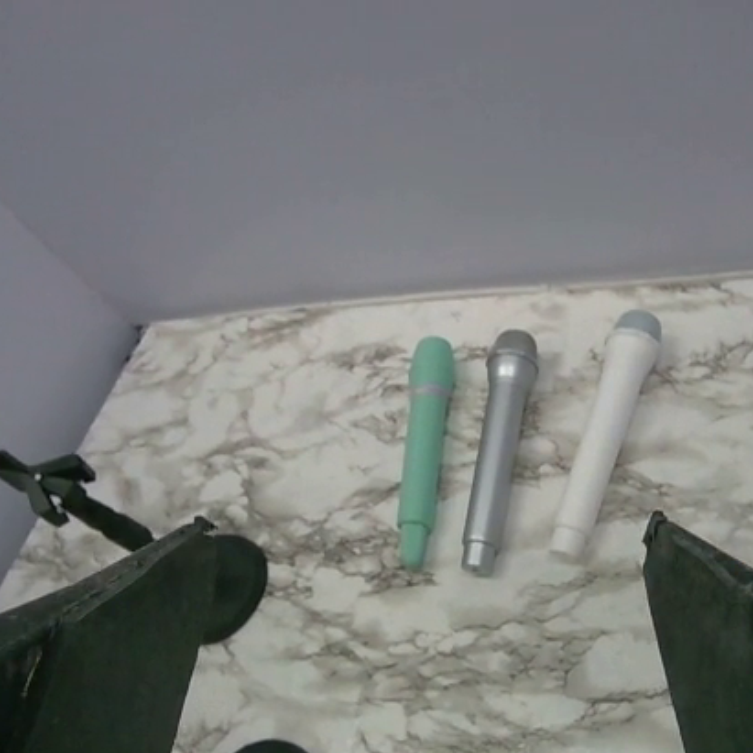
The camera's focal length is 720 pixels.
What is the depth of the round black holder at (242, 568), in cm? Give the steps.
True span ≈ 9.3 cm
Edges: (232, 634), (242, 537)
Apparent span = √((242 − 232)² + (634 − 537)²) = 98 px
Depth = focal length × true span / apparent span = 720 × 9.3 / 98 = 68.3 cm
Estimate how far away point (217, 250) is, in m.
0.854
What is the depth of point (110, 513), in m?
0.576
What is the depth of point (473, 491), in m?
0.616
